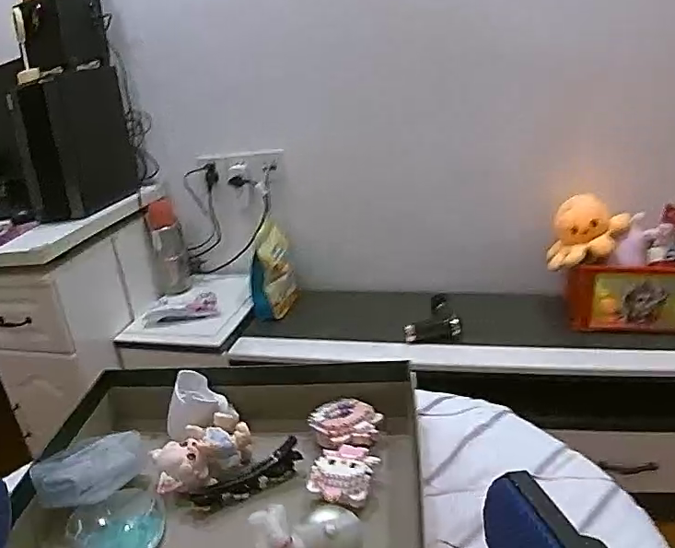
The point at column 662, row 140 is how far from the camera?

122.4 cm.

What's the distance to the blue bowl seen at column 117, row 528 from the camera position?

34.7 cm.

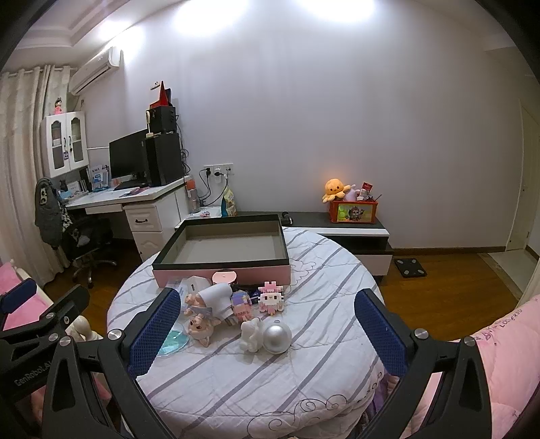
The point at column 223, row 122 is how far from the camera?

139.8 cm.

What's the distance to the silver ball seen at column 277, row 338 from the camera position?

25.2 cm.

